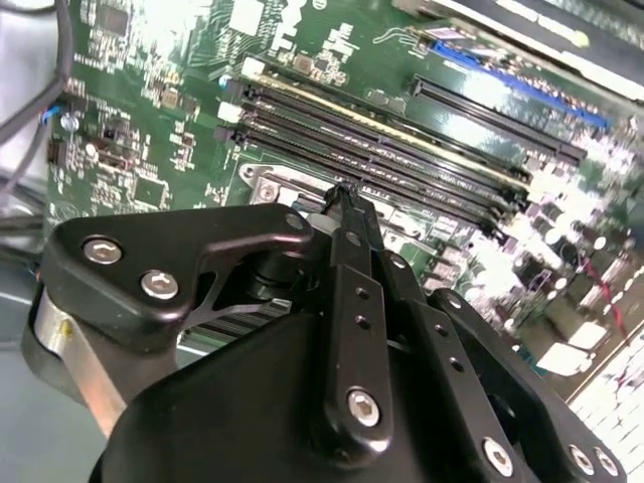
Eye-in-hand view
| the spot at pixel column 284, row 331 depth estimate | 3 inches |
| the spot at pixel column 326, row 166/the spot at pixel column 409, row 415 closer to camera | the spot at pixel column 409, row 415 |
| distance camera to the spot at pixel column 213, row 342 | 10 inches |
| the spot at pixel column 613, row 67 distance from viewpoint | 5 inches |
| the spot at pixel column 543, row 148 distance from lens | 7 inches |
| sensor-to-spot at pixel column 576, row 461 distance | 3 inches |
